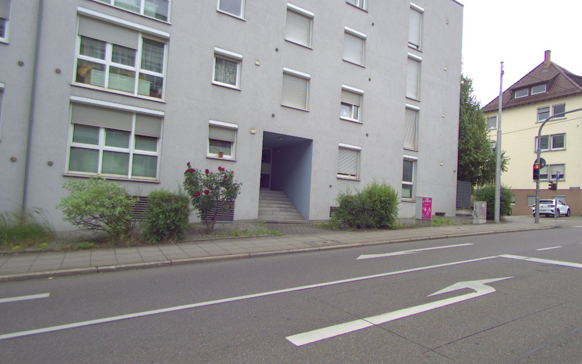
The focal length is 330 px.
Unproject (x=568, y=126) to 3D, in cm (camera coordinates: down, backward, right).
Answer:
(-508, -3169, 2662)

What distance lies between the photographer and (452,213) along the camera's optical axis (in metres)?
20.0

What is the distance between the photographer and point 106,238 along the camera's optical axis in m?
8.93

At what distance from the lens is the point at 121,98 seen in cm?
1110

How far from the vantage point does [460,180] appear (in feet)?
69.4

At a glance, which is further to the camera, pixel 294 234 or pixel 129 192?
pixel 294 234

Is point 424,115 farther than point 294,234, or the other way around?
point 424,115

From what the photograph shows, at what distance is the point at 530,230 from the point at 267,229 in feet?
35.7

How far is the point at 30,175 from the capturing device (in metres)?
9.89

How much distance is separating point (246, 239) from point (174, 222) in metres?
2.10

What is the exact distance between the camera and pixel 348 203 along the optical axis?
1291 cm

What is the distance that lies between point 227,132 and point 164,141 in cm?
242

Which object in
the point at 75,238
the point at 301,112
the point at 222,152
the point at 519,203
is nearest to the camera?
the point at 75,238

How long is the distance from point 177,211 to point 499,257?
834cm

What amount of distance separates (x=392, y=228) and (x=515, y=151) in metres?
30.8

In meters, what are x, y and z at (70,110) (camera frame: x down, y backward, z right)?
(-2.19, -10.56, -6.98)

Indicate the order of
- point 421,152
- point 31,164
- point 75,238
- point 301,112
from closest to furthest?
point 75,238 < point 31,164 < point 301,112 < point 421,152

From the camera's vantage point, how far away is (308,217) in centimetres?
1486

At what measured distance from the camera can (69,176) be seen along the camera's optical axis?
1037 centimetres

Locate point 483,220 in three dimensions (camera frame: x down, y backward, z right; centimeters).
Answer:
(189, -1673, 977)

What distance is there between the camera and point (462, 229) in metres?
13.1

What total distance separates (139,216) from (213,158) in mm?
4088
